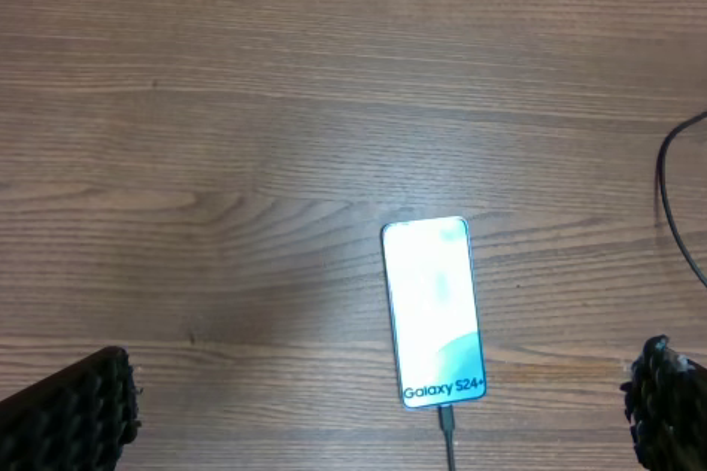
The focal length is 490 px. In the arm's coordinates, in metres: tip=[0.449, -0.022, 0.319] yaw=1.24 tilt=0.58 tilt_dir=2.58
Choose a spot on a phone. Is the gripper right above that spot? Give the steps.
Phone: pixel (428, 252)
Going straight down, the gripper lands at: (309, 283)
Error right in the image ≈ 0.102 m
Error up in the image ≈ 0.027 m
Image right, in the arm's axes = (cos(yaw), sin(yaw)) = (cos(1.24), sin(1.24)) = (0.325, 0.946)
Image up, in the arm's axes = (-sin(yaw), cos(yaw)) = (-0.946, 0.325)
Move = error right × image right + error up × image up = 0.102 × (0.325, 0.946) + 0.027 × (-0.946, 0.325) = (0.008, 0.105) m
New position = tip + move = (0.449, -0.022) + (0.008, 0.105) = (0.457, 0.083) m
Distance to move = √(0.008² + 0.105²) = 0.105 m
Lined up (within 0.02 m)? 0.105 ≥ 0.02, so no
